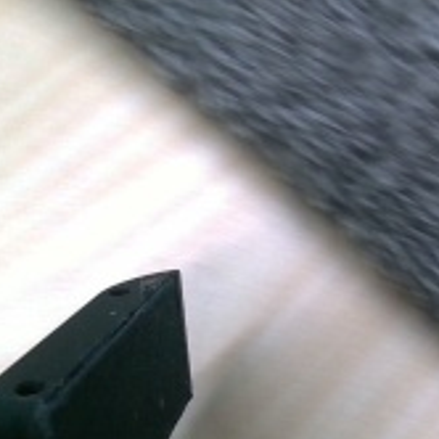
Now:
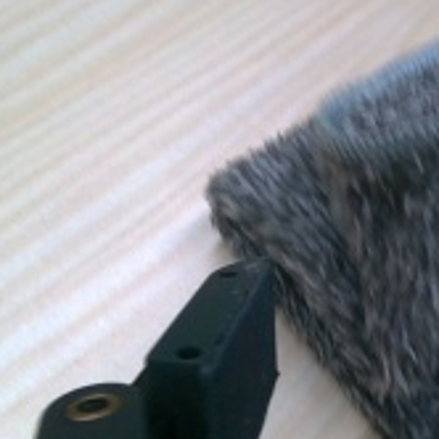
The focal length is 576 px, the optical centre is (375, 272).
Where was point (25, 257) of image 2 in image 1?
[102, 123]
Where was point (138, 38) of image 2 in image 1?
out of view
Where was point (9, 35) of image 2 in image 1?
out of view
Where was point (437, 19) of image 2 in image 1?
out of view
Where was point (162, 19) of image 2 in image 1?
out of view
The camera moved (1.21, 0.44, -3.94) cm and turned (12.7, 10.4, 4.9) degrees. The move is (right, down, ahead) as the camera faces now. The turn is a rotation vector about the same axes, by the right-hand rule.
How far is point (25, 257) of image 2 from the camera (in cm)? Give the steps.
Match in image 1: (102, 123)
Lens distortion: small
Without the rotation = (102, 123) rotated by (-12.7, -10.4, -4.9) degrees = (-37, 275)
Shift in x = -37 - 25 = -62 px
Pixels from centre = -37 - 375 = -412 px
Depth = (focal length · move right - pixels from centre · move ahead) / shift = (576 · 1.21 - (-412) · (-3.94)) / (-62) = (696.96 - 1623.28) / (-62) = -926.32 / (-62) = 14.9 cm
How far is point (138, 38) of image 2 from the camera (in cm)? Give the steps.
Match in image 1: out of view, so can't triangulate
Estimated depth ≈ 20.9 cm
